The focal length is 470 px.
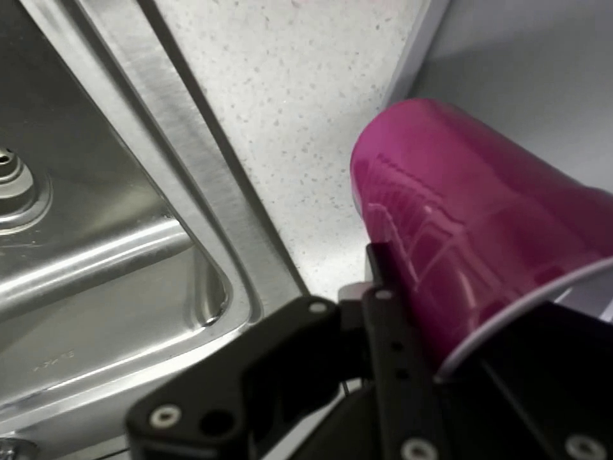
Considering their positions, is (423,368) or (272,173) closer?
(423,368)

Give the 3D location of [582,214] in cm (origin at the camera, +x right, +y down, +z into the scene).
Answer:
(6.4, -0.4, 10.9)

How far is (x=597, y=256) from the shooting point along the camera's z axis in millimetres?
98

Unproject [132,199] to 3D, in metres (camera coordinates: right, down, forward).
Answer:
(-0.153, -0.027, 0.409)

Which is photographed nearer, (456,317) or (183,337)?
(456,317)

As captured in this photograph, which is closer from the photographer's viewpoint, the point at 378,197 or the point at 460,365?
the point at 460,365

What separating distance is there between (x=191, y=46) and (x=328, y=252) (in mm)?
174

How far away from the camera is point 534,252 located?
0.344 ft

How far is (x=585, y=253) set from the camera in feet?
0.327

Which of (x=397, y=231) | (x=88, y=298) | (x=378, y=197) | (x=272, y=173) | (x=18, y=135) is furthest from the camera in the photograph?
(x=88, y=298)

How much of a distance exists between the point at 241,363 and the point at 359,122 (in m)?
0.198

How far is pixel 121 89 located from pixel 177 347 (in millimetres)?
227

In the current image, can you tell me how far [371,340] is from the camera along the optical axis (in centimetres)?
10.2

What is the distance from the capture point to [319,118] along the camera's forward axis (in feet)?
0.858

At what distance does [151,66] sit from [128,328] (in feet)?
0.835

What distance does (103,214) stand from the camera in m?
0.419

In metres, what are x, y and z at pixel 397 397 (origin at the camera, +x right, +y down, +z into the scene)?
(0.016, 0.030, 0.083)

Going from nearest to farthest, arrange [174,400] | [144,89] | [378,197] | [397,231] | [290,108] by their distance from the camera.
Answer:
[174,400], [397,231], [378,197], [144,89], [290,108]

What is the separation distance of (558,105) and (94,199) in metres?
0.370

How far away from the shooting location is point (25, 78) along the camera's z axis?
1.107 ft

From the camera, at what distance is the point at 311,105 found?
10.02 inches

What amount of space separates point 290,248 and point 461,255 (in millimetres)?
217

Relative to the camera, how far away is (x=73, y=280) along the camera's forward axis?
0.441m
